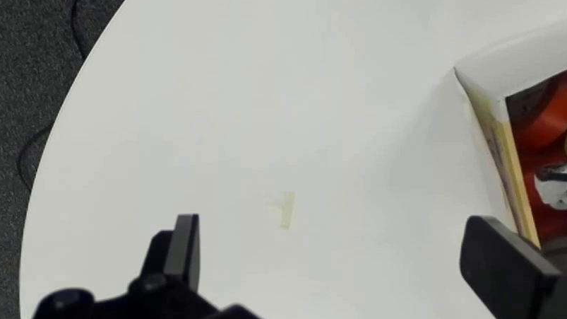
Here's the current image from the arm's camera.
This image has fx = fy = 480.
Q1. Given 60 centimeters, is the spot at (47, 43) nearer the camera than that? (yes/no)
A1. no

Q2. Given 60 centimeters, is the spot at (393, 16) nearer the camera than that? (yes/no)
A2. yes

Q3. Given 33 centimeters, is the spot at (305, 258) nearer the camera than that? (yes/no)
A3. no

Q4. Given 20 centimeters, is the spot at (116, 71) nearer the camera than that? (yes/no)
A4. no

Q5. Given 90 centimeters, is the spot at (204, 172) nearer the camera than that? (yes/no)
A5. yes

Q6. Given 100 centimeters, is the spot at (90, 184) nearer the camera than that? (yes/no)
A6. yes

